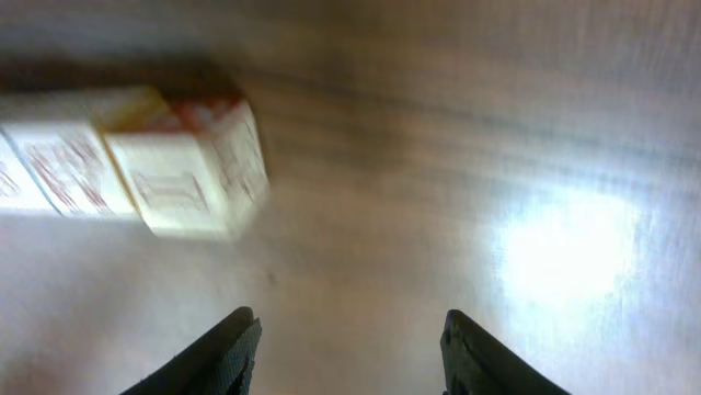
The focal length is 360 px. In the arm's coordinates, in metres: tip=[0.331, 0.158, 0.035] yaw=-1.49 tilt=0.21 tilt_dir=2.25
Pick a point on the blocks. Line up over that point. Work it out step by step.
Blocks: pixel (181, 187)
Spot straight below the gripper: (369, 225)
Offset right in the image: about -0.051 m
Offset up in the image: about 0.028 m
Image right, in the arm's axes = (cos(yaw), sin(yaw)) = (cos(-1.49), sin(-1.49)) = (0.081, -0.997)
Image up, in the arm's axes = (-sin(yaw), cos(yaw)) = (0.997, 0.081)
Move = offset right * image right + offset up * image up = -0.051 * (0.081, -0.997) + 0.028 * (0.997, 0.081) = (0.024, 0.053) m
Goal = tip + move = (0.331, 0.158) + (0.024, 0.053) = (0.355, 0.211) m
Length of the move = sqrt(0.024^2 + 0.053^2) = 0.058 m
Lined up before the move (within 0.02 m)? 0.058 >= 0.02, so no
